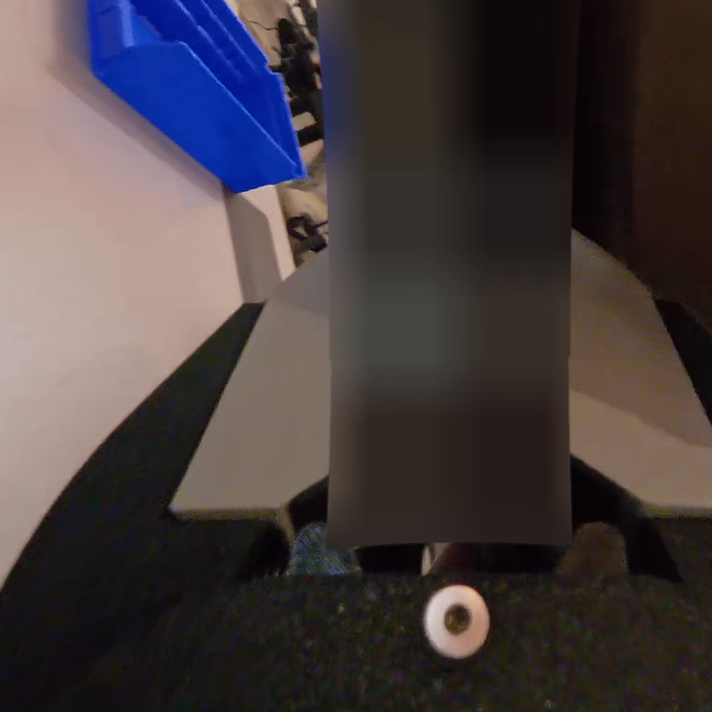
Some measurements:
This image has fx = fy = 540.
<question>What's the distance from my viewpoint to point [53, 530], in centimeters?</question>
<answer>approx. 7.5 cm</answer>
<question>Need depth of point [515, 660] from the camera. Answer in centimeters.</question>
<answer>approx. 5.2 cm</answer>
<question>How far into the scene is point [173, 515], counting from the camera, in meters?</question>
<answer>approx. 0.073 m</answer>
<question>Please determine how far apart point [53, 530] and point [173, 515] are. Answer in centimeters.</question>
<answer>approx. 1.3 cm</answer>
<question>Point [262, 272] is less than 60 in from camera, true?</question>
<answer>yes</answer>
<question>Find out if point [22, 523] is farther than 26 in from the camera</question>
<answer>no</answer>
